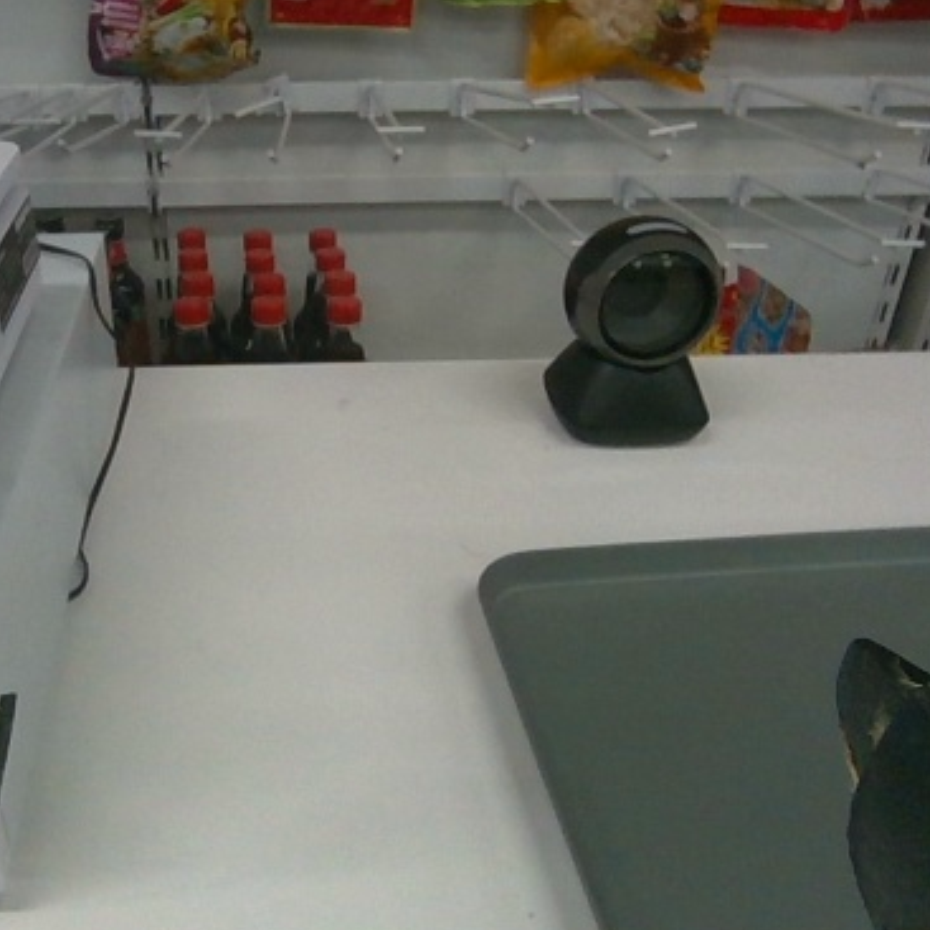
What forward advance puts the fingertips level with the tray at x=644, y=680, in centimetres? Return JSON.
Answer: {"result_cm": 26.2}
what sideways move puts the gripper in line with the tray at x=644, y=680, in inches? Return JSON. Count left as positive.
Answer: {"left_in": -5.3}
